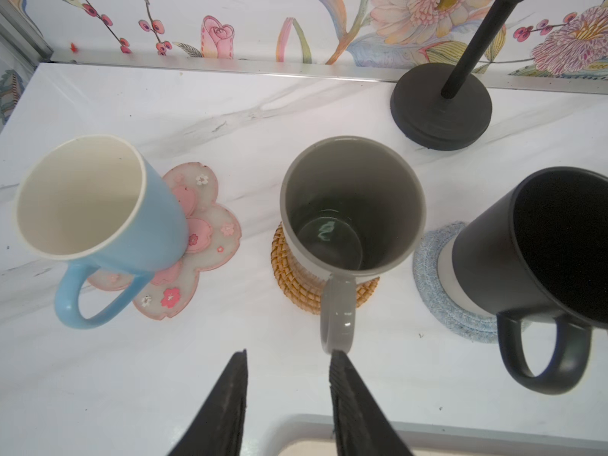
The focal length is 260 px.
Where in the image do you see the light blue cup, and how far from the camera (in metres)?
(86, 198), 0.191 metres

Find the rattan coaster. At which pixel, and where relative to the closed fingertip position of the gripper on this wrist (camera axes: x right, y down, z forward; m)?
(286, 268), offset (-0.011, -0.013, 0.151)

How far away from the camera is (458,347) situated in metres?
0.236

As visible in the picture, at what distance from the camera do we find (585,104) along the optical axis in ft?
1.074

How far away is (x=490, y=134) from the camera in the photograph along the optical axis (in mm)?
309

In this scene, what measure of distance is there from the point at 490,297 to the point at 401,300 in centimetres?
7.2

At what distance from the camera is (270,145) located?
295 mm

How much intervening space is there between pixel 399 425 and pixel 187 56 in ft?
1.586

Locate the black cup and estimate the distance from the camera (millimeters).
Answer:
[560, 244], 199 millimeters

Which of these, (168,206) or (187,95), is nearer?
(168,206)

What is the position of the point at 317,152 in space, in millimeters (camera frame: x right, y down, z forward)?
(8, -44, 158)

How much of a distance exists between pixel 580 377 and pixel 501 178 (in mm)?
201

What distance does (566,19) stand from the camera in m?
0.303

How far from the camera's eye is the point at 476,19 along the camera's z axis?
0.306 meters

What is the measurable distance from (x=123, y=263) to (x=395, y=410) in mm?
236

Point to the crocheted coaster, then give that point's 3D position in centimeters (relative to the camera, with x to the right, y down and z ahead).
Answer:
(430, 272), at (11.9, 3.9, 25.0)

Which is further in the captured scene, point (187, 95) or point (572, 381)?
point (187, 95)

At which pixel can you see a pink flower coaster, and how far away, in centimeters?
(212, 225), 26.0 centimeters

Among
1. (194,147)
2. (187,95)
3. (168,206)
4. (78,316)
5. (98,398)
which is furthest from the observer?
(187,95)

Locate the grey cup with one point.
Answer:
[352,205]

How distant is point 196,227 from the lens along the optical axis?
25.8 centimetres

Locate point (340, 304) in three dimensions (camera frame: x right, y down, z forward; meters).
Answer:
(0.018, 0.037, 0.134)

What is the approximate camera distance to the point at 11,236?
0.251 m
